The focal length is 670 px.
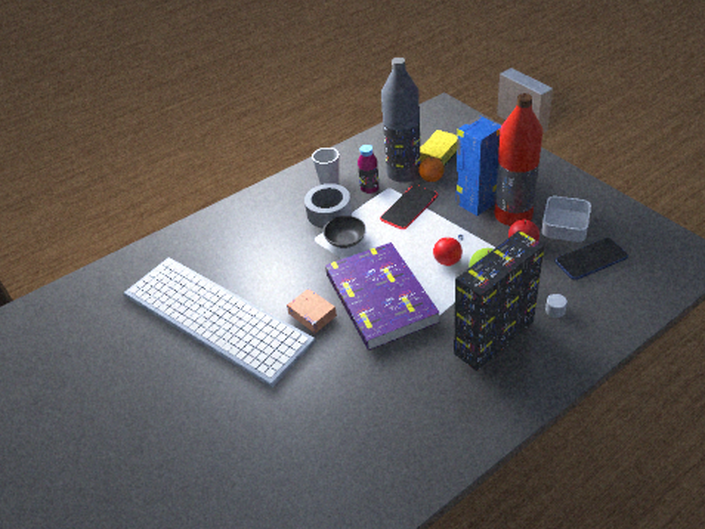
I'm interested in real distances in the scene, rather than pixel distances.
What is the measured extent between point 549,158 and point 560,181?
9.4 cm

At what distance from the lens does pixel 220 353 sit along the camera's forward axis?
132.4 cm

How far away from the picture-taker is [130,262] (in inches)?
61.20

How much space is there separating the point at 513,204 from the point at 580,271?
0.680 ft

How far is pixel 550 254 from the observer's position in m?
1.45

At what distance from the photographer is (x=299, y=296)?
139.0cm

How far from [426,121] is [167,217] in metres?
1.38

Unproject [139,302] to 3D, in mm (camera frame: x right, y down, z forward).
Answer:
(-450, 79, 1442)

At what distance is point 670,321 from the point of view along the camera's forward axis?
1.29 m

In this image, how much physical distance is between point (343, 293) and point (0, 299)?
150.0 centimetres

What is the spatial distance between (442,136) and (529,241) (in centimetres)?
63.0

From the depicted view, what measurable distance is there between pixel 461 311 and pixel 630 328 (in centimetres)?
36.6

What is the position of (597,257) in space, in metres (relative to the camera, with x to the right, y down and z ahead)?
(0.525, -0.015, 1.415)

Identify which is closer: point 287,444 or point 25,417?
point 287,444

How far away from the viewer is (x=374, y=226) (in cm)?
156.3

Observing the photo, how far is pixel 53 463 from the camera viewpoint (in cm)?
120.2

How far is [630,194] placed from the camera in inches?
104.48

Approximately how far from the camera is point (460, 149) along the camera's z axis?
147.6 centimetres

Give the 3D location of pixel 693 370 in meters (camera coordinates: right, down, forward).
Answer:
(1.058, 0.327, 2.048)
